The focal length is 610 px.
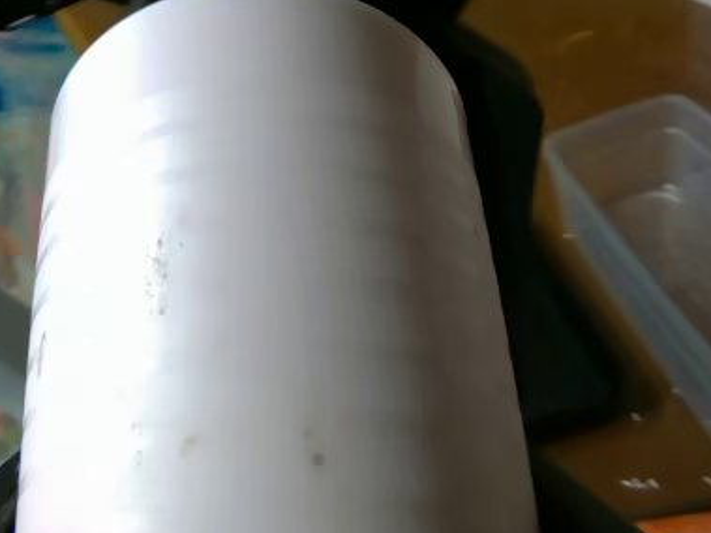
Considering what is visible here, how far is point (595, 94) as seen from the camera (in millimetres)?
807

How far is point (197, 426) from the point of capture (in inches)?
2.53

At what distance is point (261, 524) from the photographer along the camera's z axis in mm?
61

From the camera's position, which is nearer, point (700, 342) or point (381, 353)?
point (381, 353)

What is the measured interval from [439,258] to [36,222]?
3.300 feet

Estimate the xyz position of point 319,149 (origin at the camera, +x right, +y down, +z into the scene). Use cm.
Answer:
(-0.5, -1.5, 7.9)

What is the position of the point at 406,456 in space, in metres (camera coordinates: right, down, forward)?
(0.005, 0.021, 0.068)

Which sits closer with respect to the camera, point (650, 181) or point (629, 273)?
point (629, 273)

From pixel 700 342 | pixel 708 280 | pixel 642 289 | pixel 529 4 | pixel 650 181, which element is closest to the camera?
pixel 700 342

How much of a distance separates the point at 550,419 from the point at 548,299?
129 mm

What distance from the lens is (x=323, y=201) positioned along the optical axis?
0.076 metres

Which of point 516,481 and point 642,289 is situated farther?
point 642,289

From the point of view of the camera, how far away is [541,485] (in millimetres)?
92

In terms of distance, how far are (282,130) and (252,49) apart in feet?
0.044

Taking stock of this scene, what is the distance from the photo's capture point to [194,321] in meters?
0.068

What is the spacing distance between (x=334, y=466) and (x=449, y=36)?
0.350 ft

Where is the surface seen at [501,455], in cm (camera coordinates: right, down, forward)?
(1.8, 2.4, 7.9)

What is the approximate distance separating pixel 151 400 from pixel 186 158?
3.0 centimetres

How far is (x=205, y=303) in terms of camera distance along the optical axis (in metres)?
0.069

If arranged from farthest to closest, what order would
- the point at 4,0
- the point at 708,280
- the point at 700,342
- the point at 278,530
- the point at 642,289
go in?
the point at 708,280 → the point at 642,289 → the point at 700,342 → the point at 4,0 → the point at 278,530

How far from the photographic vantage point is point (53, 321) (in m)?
0.077

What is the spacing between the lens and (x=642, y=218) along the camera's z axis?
620 millimetres

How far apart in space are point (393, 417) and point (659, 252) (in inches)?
22.90
